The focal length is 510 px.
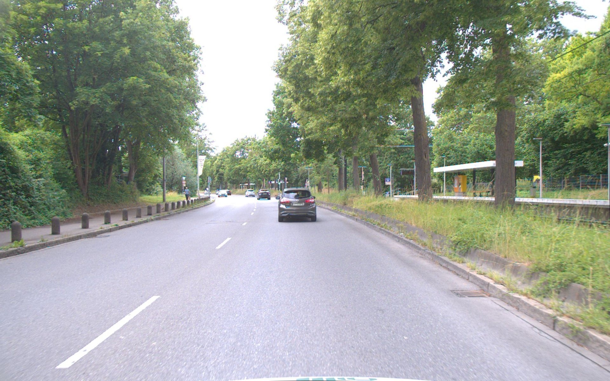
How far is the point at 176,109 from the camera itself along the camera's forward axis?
31.5m

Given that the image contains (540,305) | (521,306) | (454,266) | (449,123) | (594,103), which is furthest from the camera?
(449,123)

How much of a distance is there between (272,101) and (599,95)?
37.8 metres

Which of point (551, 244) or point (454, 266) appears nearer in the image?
point (551, 244)

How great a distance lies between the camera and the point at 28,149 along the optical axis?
2149 cm

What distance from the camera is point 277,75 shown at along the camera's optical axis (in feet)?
66.4

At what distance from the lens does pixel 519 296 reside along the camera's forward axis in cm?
697

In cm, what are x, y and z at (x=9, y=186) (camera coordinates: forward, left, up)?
(1940, 1137, 3)

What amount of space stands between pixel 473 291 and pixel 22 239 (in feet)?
44.0

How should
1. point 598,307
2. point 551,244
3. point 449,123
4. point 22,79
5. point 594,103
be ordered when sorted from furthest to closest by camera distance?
point 449,123
point 594,103
point 22,79
point 551,244
point 598,307

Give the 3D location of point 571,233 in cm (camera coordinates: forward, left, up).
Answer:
(896, -457, -77)

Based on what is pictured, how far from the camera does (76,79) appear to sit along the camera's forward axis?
32.3 meters

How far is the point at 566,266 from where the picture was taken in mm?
6933

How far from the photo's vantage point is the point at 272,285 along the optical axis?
825 cm

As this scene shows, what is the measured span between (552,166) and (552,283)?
39690mm

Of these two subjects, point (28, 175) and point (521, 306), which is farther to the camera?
point (28, 175)

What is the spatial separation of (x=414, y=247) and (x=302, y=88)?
968 cm

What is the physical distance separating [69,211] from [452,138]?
48441mm

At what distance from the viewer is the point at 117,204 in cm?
3584

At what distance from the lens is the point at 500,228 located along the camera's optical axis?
9861 mm

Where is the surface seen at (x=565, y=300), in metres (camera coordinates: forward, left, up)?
(5.86, -2.91, -1.23)

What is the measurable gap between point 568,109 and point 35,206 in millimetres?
40466

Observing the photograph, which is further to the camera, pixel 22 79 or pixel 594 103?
pixel 594 103
